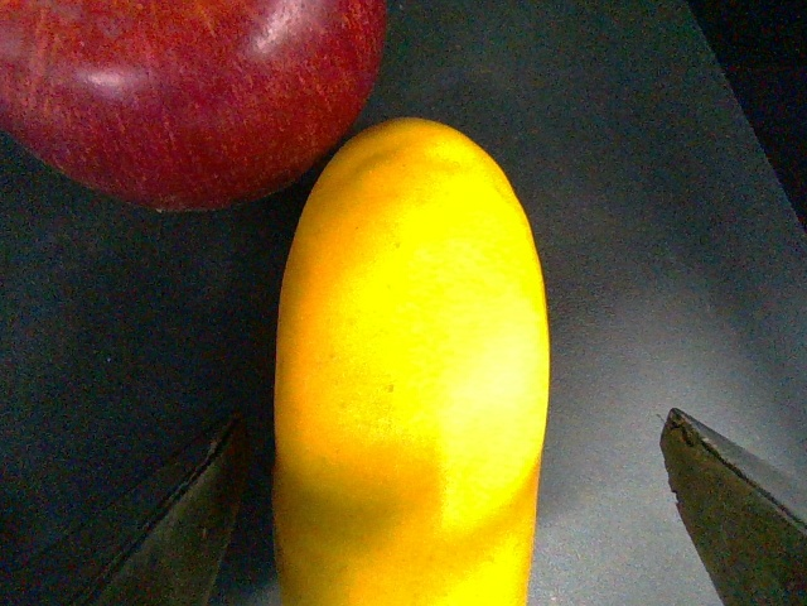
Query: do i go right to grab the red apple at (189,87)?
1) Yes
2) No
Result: 2
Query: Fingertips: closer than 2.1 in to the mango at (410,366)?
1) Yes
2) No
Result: 1
